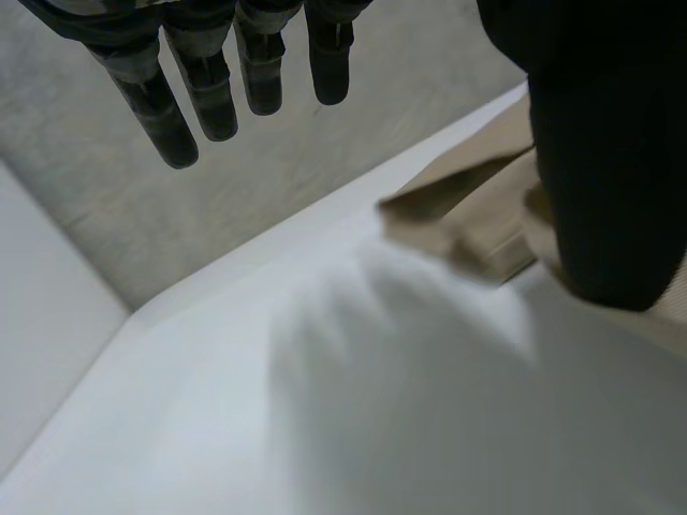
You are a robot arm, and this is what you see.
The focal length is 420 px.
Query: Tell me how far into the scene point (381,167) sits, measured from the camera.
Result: 55.0 centimetres
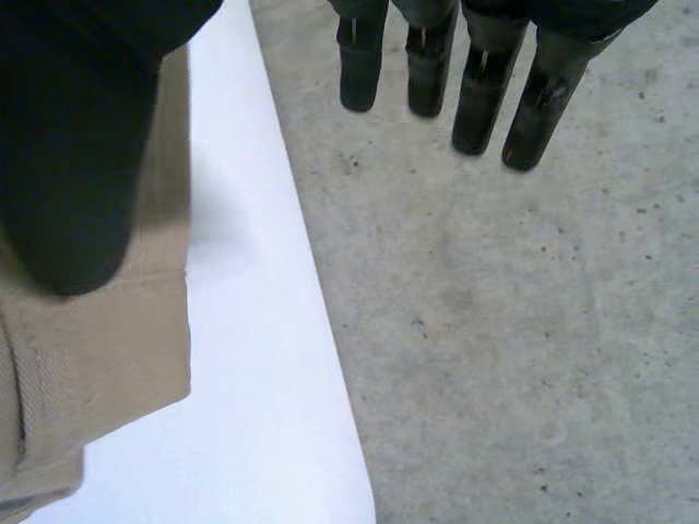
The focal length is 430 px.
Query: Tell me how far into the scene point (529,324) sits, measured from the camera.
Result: 49.7 centimetres
